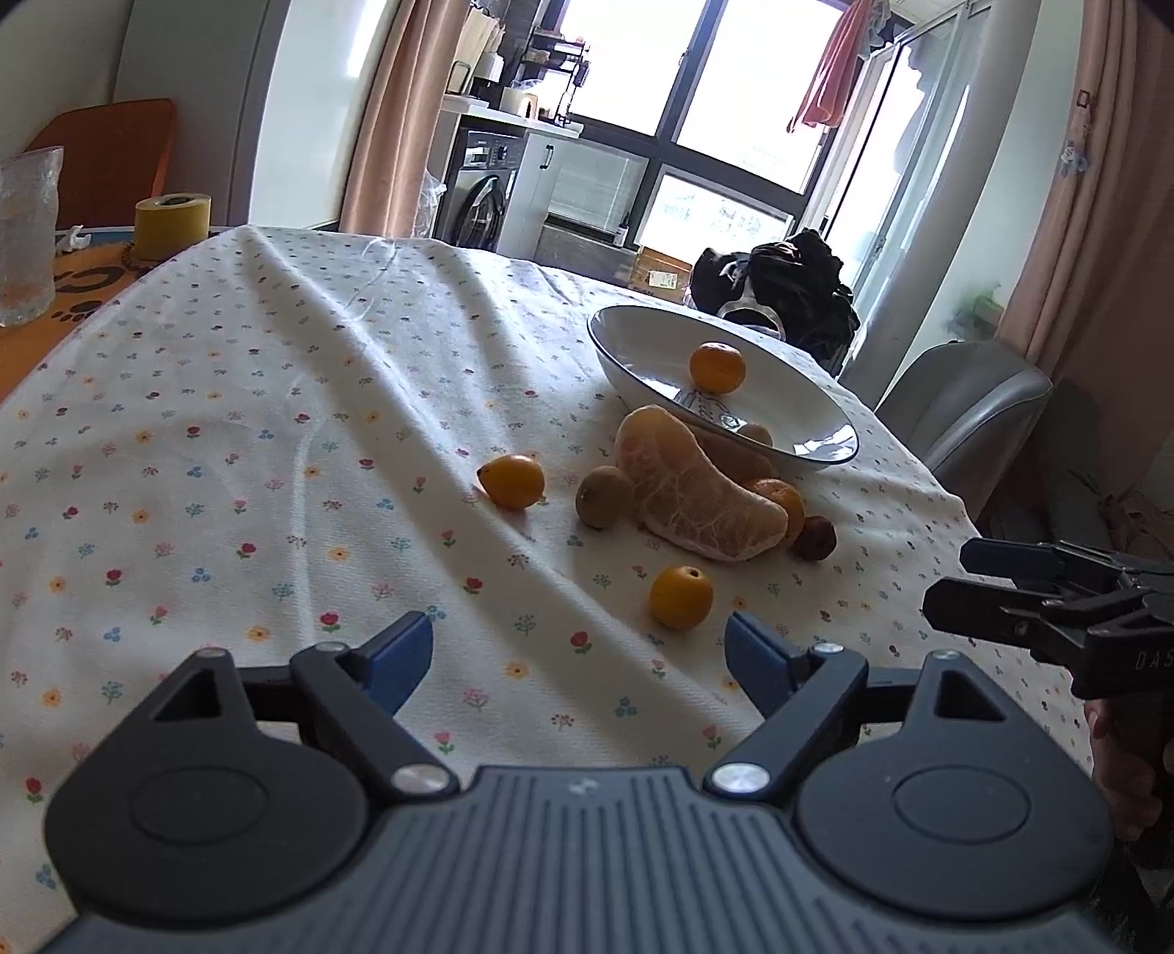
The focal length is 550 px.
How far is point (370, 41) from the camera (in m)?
0.80
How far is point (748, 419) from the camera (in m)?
0.40
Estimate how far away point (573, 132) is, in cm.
235.9
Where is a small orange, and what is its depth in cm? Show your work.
Pixel: (682, 591)
Edge pixels: (649, 598), (713, 598)
Apparent size = 713 - 649 = 64 px
Actual size ≈ 2.6 cm
Depth = focal length · actual size / apparent size = 550 · 2.6 / 64 = 22.3 cm
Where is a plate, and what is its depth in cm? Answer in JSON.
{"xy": [646, 346], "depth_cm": 41.3}
